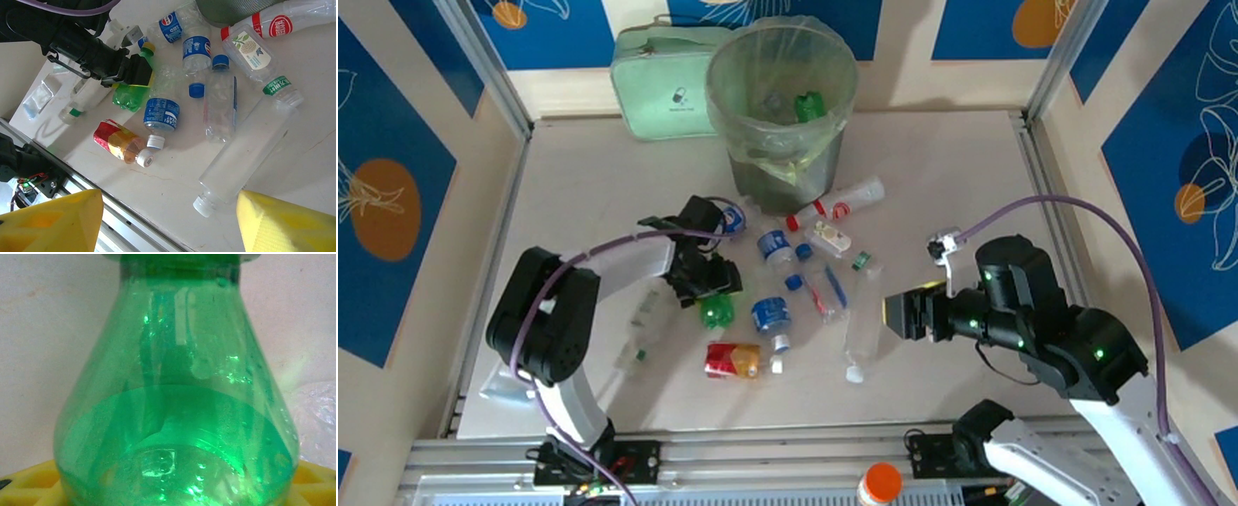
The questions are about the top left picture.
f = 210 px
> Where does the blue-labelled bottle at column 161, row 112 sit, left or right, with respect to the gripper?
left
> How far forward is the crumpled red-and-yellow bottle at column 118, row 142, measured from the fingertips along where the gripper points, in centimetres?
26.3 cm
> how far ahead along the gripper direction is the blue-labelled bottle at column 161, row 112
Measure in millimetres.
274 mm
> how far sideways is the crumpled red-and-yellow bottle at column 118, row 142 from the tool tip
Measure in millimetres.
left: 95 mm
